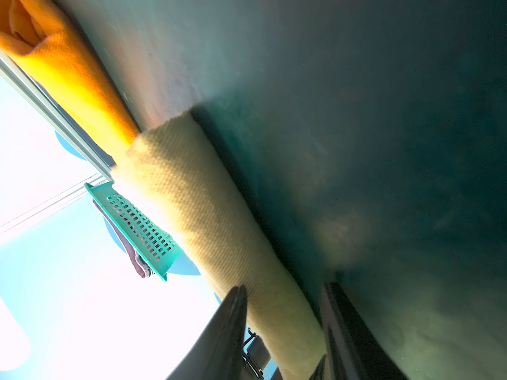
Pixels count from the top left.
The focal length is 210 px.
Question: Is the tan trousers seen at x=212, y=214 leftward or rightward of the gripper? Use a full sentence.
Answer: With respect to the fingers, the tan trousers seen at x=212, y=214 are located on the left.

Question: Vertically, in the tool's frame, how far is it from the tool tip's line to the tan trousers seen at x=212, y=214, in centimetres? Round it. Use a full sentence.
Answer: Viewed through the wrist-mounted camera, the tan trousers seen at x=212, y=214 are displaced vertically from the gripper's boresight by 3 cm up.

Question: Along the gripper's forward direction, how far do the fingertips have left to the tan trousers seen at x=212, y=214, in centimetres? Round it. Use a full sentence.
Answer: The axial distance from the jaws to the tan trousers seen at x=212, y=214 is 2 cm.

